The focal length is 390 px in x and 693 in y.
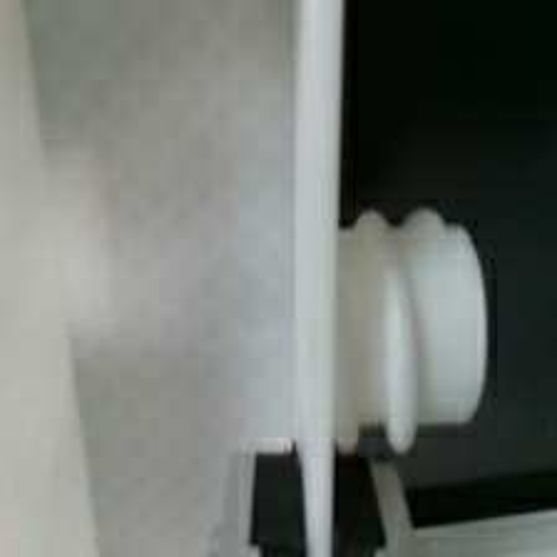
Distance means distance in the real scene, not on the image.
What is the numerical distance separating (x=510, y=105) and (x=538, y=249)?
24 mm

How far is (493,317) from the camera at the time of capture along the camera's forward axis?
0.10m

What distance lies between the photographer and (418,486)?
11.6 centimetres

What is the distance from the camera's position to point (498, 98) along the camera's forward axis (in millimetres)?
94

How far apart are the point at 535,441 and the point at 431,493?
3.1cm

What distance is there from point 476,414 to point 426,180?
0.04 metres

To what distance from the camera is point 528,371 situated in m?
0.11

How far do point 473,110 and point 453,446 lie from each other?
0.05 m

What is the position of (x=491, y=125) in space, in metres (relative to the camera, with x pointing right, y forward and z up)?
(0.050, 0.095, 0.020)

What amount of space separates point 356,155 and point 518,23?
40mm

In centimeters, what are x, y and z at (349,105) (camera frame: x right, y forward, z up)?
(1.6, 9.4, 2.3)

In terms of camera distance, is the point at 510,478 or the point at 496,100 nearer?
the point at 496,100

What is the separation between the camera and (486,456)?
0.12 meters

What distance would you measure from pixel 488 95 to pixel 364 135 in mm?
30

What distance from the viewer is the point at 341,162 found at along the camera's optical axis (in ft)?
0.32

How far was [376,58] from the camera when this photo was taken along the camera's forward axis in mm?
91

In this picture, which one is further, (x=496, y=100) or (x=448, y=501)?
(x=448, y=501)

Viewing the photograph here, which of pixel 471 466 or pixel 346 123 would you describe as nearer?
pixel 346 123

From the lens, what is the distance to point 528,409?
11.2cm

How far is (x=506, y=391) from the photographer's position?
11.1 centimetres

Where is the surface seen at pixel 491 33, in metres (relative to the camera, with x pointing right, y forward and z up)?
(0.048, 0.091, 0.031)
